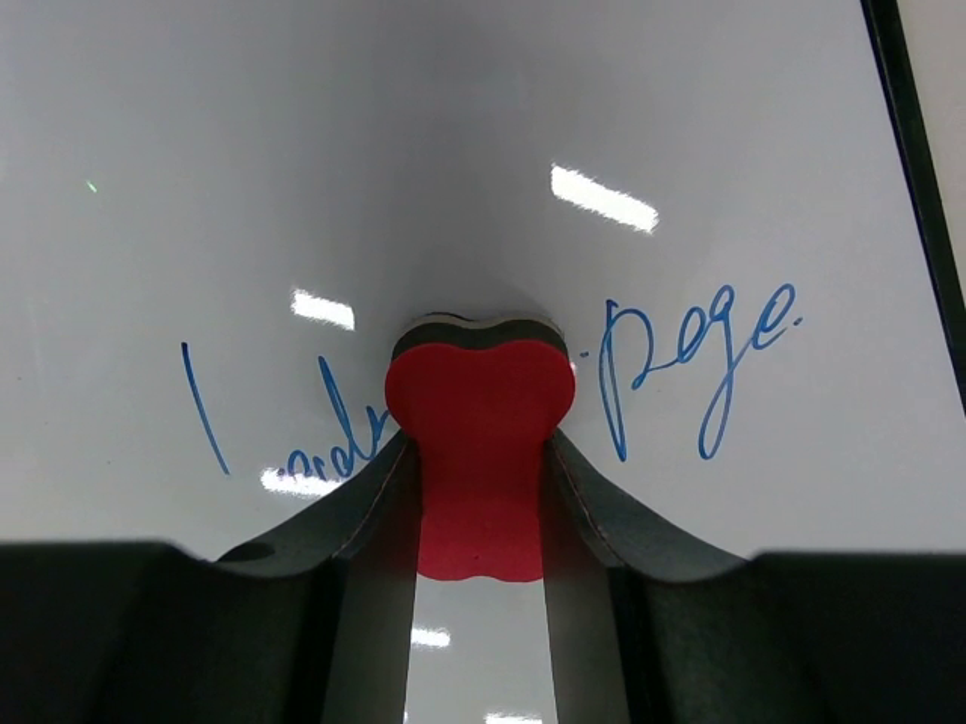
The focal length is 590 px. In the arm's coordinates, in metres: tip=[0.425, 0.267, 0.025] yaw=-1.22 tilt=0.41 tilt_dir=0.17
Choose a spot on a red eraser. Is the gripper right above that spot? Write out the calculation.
Red eraser: pixel (479, 454)
Where the gripper would land: (479, 439)
Error right in the picture ~ -0.001 m
Error up in the picture ~ 0.009 m (measured parallel to the ground, though from here the point appears below the landing spot)
Picture right, in the arm's axes = (cos(yaw), sin(yaw)) = (cos(-1.22), sin(-1.22)) = (0.344, -0.939)
Picture up, in the arm's axes = (-sin(yaw), cos(yaw)) = (0.939, 0.344)
Move = error right * picture right + error up * picture up = -0.001 * (0.344, -0.939) + 0.009 * (0.939, 0.344) = (0.008, 0.004) m
Target = tip + move = (0.425, 0.267) + (0.008, 0.004) = (0.433, 0.271) m
Distance to move = sqrt(0.008**2 + 0.004**2) = 0.009 m
Lined up (within 0.02 m)? 0.009 < 0.02, so yes
